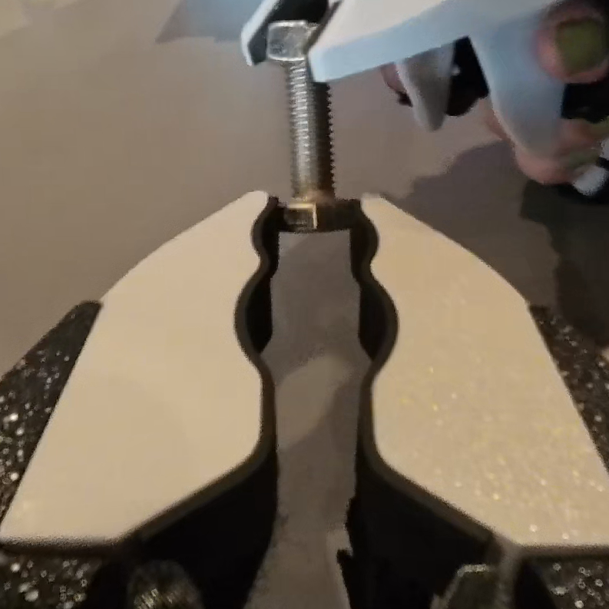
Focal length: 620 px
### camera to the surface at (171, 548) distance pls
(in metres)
Close to 0.069 m.

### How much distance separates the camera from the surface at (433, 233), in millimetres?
110 mm.

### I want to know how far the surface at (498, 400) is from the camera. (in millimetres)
80 mm or so.

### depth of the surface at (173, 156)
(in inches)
10.8 in, roughly.

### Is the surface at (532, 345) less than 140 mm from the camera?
yes

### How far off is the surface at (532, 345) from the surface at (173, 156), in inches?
Straight line: 8.7 in.

